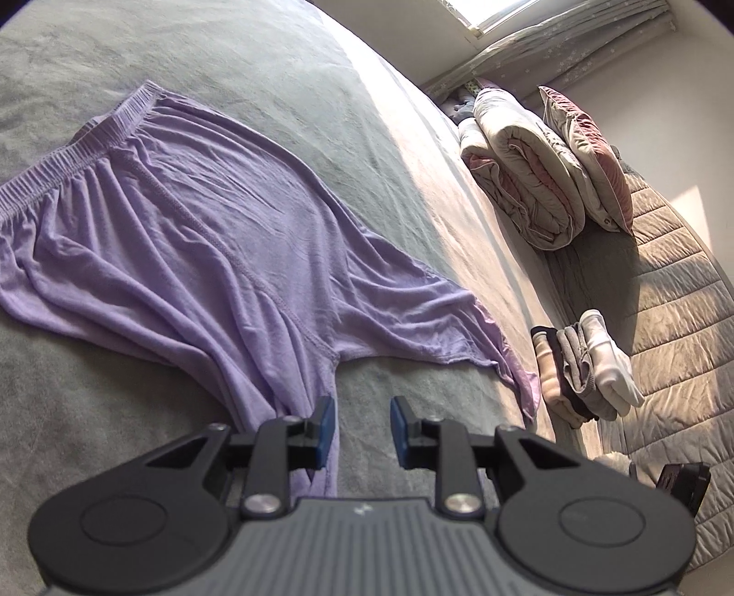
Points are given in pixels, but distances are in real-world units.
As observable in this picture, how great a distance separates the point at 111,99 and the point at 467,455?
32.8 cm

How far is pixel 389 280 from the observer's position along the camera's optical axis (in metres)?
0.341

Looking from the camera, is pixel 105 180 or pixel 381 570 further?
pixel 105 180

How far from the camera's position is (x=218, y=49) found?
310 millimetres

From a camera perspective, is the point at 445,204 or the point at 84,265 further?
the point at 445,204

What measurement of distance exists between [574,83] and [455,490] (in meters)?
2.800

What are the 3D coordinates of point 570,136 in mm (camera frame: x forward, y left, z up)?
(942, -758, 681)

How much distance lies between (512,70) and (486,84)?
0.334 meters

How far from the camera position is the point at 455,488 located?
6.6 cm

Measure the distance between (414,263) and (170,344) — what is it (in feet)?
0.949

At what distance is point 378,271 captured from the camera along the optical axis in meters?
0.335

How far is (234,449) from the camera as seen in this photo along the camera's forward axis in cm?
9.1

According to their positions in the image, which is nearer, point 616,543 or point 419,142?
point 616,543

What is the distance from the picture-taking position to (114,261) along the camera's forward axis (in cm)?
15.0

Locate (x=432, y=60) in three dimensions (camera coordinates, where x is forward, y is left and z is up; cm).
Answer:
(178.3, -47.9, 178.1)

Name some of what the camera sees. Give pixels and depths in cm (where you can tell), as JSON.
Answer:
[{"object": "quilted cover", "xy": [665, 298]}, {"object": "pillow", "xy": [587, 151], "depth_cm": 82.9}, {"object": "rolled duvet", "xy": [528, 174], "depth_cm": 92.2}]

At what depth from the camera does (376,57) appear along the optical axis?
0.966 m

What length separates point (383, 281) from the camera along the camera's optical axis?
1.075ft
